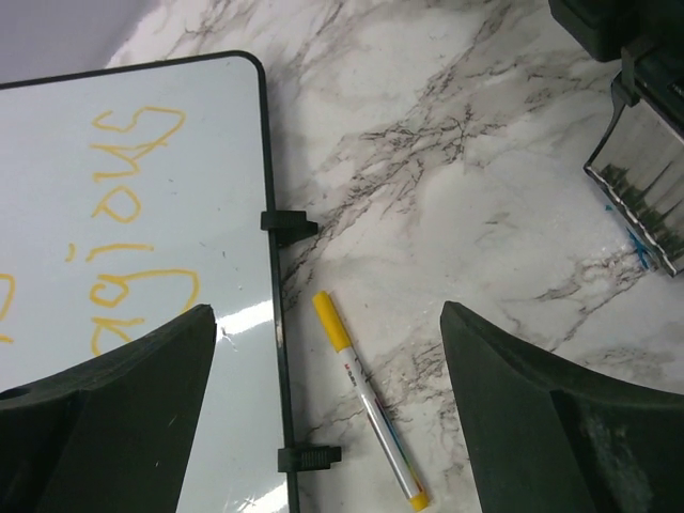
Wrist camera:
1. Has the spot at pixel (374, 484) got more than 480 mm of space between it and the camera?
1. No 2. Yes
1
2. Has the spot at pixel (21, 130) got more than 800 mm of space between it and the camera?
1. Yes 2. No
2
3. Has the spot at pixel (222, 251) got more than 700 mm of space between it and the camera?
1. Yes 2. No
2
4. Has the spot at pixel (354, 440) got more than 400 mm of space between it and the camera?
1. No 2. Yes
1
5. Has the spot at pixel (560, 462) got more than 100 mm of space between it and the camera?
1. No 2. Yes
1
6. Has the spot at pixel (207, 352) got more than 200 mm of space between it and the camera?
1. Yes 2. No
2
